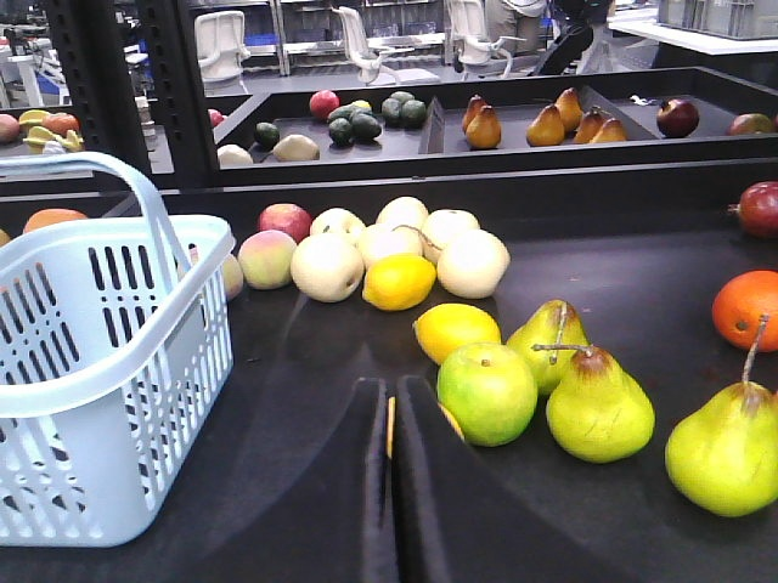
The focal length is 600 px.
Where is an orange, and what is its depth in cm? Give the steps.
Position in the image: (747, 296)
Edge pixels: (745, 273), (745, 349)
Apparent span = 349 - 273 = 76 px
Physical span ≈ 7.3 cm
Depth = focal length × physical span / apparent span = 600 × 7.3 / 76 = 57.6 cm
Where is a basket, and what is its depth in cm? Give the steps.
Position in the image: (147, 375)
Edge pixels: (116, 160), (116, 543)
Apparent span = 543 - 160 = 383 px
Physical span ≈ 25.7 cm
Depth = focal length × physical span / apparent span = 600 × 25.7 / 383 = 40.3 cm
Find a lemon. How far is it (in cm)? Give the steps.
Position in the image: (398, 282)
Edge pixels: (365, 281), (433, 281)
Apparent span = 433 - 365 = 68 px
Physical span ≈ 7.9 cm
Depth = focal length × physical span / apparent span = 600 × 7.9 / 68 = 69.7 cm
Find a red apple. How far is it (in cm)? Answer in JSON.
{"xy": [676, 115], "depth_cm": 120.8}
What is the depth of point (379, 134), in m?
1.40
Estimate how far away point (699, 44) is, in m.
2.12
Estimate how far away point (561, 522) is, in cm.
42.0
